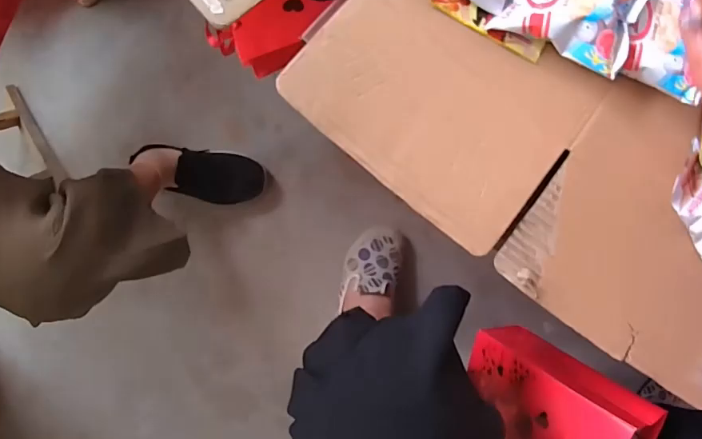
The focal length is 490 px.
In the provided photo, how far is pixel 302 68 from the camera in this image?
1.273ft

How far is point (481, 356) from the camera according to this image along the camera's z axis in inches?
23.89

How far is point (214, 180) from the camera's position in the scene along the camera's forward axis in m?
0.817

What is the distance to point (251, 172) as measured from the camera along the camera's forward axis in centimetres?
82.9

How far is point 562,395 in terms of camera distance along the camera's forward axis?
0.490m

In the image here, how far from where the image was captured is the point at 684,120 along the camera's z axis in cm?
36.1

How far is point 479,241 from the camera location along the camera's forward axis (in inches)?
15.01

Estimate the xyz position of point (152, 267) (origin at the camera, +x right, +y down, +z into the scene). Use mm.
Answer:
(-229, 62, 531)

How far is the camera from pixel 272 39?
57.8cm

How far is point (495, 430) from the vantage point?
0.397m
